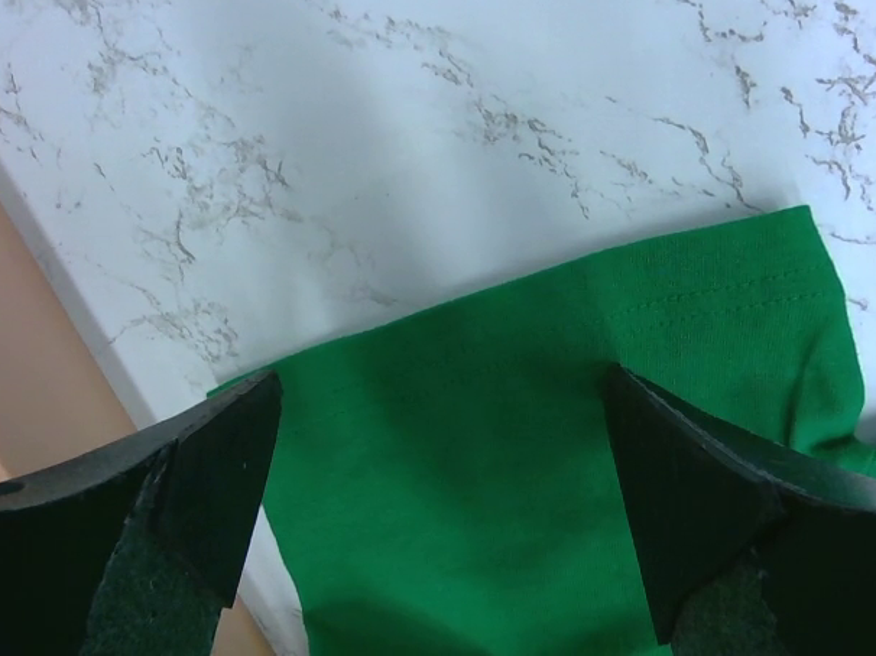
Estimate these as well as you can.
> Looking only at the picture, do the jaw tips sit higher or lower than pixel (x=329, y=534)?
Higher.
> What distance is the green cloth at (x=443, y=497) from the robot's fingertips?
3.8 cm.
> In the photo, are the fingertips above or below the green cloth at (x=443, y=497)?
Above.
